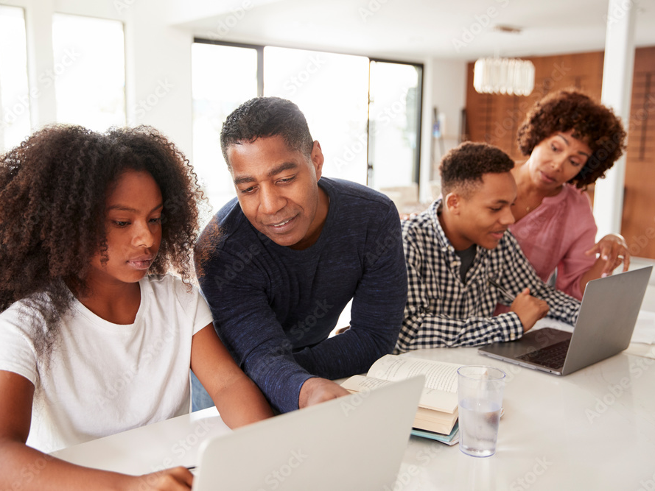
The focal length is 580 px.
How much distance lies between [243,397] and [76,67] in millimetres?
4540

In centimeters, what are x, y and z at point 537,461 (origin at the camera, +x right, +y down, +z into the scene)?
(34, 35, 94)

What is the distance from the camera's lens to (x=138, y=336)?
114cm

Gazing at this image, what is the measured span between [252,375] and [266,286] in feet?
0.77

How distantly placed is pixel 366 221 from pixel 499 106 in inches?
268

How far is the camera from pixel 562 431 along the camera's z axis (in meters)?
1.05

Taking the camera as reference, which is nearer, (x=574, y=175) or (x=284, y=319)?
(x=284, y=319)

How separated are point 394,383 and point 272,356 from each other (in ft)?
1.73

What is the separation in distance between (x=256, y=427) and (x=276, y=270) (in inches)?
30.4

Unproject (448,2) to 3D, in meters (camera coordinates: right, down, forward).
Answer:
(0.95, -1.91, 4.56)

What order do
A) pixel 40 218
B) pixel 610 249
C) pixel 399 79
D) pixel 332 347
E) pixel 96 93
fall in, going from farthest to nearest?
pixel 399 79, pixel 96 93, pixel 610 249, pixel 332 347, pixel 40 218

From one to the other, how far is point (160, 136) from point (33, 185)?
0.99ft

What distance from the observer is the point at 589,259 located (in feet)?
6.72

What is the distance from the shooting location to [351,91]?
7.26 m

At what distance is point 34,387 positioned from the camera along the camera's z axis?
0.96 meters

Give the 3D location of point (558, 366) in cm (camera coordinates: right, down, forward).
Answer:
(53, 28, 133)

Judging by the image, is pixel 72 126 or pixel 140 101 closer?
pixel 72 126

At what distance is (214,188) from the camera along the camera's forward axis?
20.8 feet

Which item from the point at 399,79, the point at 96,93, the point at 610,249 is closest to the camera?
the point at 610,249

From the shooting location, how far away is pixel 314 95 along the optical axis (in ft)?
22.9

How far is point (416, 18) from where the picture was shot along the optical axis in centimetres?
523

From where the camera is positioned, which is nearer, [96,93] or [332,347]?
[332,347]

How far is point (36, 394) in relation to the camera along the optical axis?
39.5 inches
